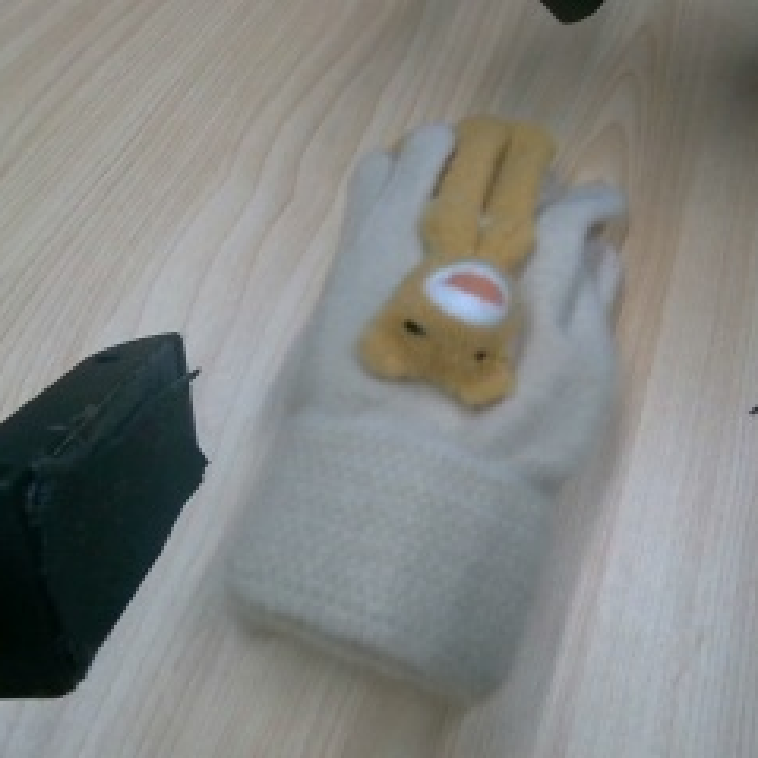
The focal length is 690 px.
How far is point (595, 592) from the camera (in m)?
0.19
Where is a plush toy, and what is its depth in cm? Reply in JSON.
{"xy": [440, 336], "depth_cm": 17.1}
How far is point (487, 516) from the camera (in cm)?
16.3
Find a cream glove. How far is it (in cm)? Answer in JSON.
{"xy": [390, 541], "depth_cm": 15.5}
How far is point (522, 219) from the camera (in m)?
0.22
